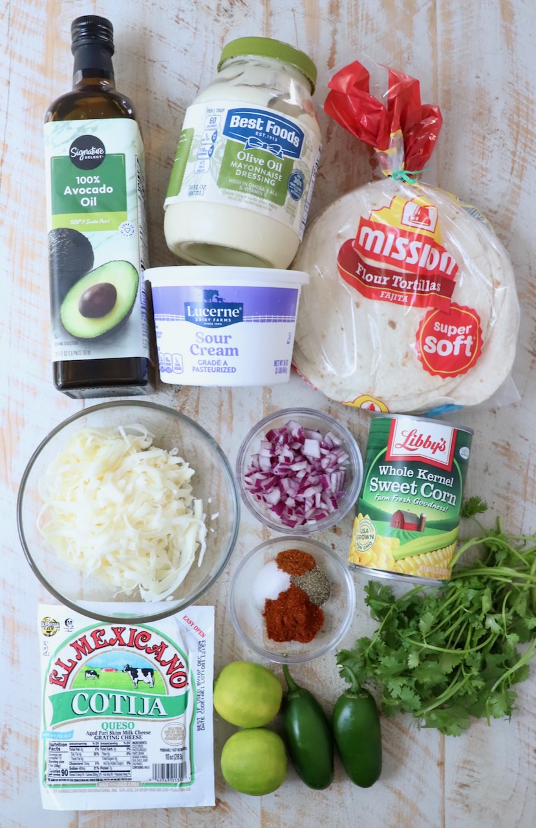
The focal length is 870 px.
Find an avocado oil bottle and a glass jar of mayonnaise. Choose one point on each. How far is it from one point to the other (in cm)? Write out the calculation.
Avocado oil bottle: at (97, 227), depth ≈ 60.4 cm
Glass jar of mayonnaise: at (246, 160), depth ≈ 57.4 cm
Difference across the image ≈ 11.1 cm
Depth difference = 60.4 − 57.4 = 3.0 cm
Straight-line distance = √(difference across the image² + depth difference²) = √(11.1² + 3.0²) = 11.5 cm
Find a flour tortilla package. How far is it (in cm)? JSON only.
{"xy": [402, 270], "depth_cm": 63.5}
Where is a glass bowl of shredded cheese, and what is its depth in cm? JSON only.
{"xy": [128, 512], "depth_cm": 61.5}
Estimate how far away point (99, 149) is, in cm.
60.0
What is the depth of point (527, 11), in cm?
67.7
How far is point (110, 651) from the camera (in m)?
0.653
